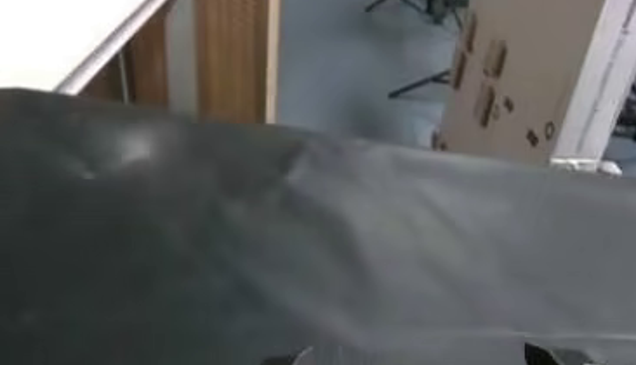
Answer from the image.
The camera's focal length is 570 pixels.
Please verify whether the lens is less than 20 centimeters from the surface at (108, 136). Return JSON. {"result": false}
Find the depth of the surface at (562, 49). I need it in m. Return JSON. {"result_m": 1.057}
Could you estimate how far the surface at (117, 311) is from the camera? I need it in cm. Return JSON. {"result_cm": 25.3}
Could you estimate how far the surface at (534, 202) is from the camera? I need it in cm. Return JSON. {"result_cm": 34.9}
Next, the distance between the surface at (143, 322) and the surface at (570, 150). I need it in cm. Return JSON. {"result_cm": 100.1}
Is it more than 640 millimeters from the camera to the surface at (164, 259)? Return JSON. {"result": false}
